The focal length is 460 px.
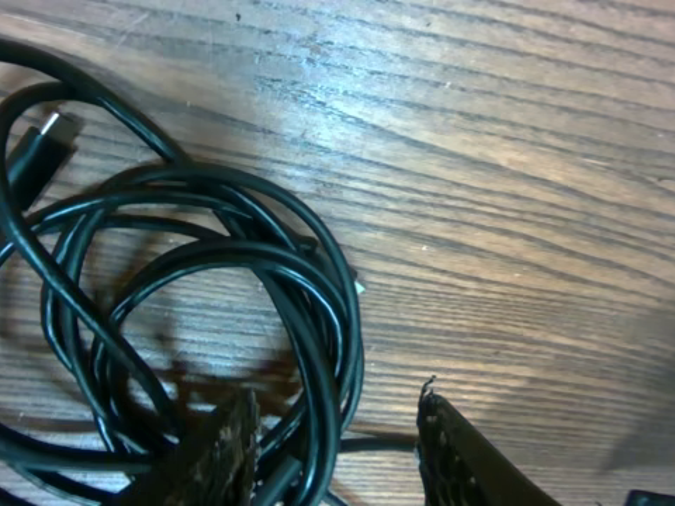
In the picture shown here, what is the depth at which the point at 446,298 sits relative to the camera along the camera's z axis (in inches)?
6.71

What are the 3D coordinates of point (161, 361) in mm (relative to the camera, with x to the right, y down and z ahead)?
(-59, 36, 152)

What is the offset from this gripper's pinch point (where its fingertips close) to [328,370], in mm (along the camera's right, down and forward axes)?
(-3, 2, 44)

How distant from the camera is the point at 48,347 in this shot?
14.4 centimetres

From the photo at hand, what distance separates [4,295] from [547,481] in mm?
225

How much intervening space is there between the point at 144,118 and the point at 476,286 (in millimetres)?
126

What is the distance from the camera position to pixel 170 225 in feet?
0.46

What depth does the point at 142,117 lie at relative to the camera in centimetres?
13.3

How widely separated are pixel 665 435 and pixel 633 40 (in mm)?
179

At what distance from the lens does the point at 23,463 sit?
4.68 inches

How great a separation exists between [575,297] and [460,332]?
0.05m

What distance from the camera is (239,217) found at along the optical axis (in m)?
0.14

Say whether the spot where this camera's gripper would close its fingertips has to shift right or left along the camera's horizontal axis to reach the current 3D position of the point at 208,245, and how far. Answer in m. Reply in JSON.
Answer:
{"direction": "left", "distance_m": 0.038}

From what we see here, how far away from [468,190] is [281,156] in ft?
0.22

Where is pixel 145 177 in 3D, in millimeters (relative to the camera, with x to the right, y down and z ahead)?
(-55, -22, 132)

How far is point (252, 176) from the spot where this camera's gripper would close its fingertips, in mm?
77

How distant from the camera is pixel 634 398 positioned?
20.3cm

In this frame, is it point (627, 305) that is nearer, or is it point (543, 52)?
point (543, 52)

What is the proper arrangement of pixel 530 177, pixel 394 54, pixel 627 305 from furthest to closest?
pixel 627 305 > pixel 530 177 > pixel 394 54

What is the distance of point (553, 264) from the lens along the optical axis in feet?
0.58

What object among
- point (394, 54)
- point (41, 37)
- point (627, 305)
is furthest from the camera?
point (627, 305)

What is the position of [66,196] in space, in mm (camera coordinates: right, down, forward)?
(-80, -17, 135)

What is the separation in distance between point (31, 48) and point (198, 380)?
0.11m

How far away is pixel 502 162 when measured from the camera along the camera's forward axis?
6.40 inches

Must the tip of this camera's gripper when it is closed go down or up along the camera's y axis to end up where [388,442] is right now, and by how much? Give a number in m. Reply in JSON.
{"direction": "down", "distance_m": 0.040}

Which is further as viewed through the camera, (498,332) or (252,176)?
(498,332)
